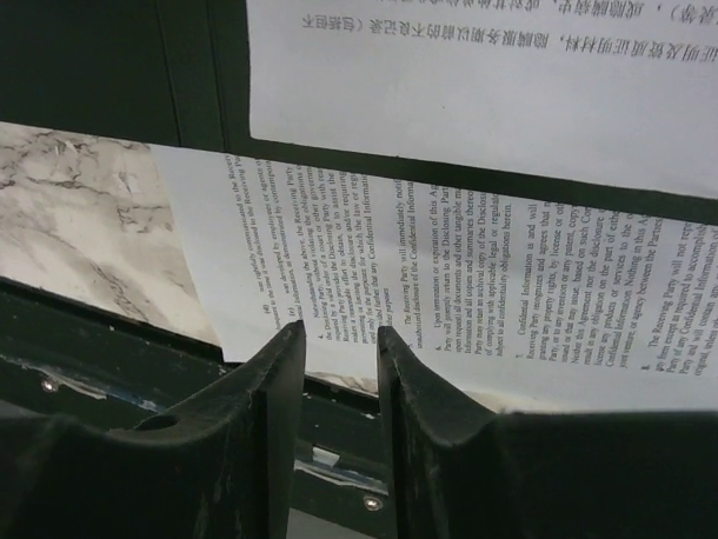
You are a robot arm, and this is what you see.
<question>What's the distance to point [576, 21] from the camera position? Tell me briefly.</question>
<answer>Looks like 0.126 meters.</answer>
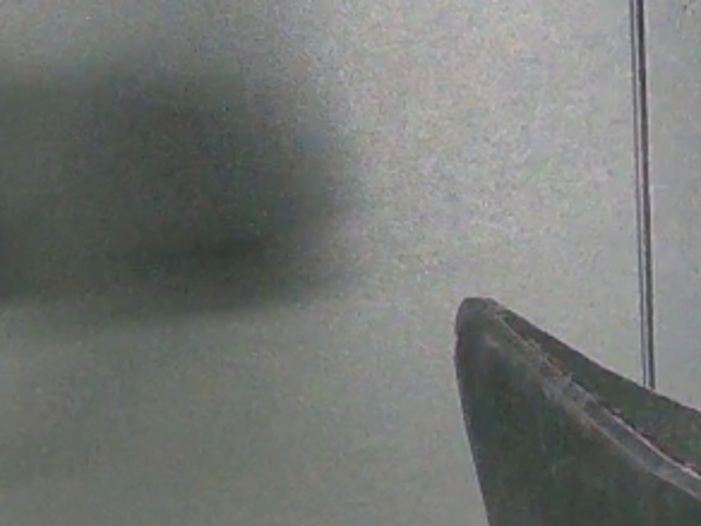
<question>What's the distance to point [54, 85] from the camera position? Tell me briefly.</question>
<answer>Looks like 0.160 meters.</answer>
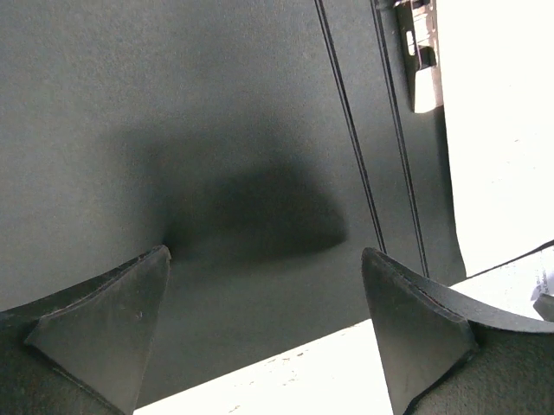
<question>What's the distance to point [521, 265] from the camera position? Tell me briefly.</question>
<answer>Looks like 0.198 meters.</answer>
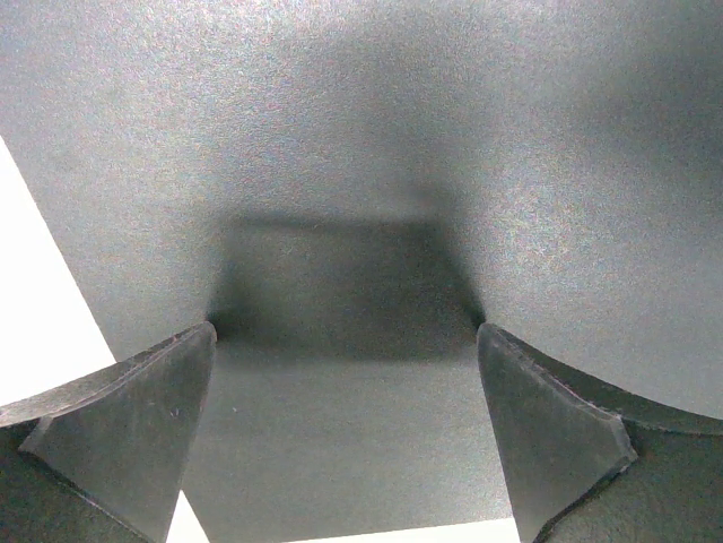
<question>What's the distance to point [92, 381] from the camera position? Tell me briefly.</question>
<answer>Looks like 0.094 meters.</answer>
